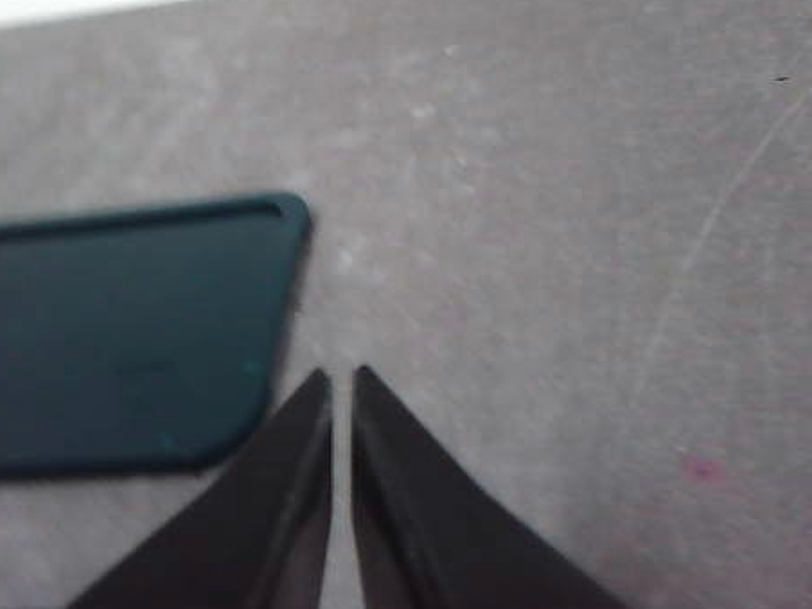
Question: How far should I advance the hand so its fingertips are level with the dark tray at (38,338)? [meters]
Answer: 0.198m

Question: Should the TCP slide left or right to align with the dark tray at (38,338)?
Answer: left

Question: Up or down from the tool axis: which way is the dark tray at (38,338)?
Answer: down

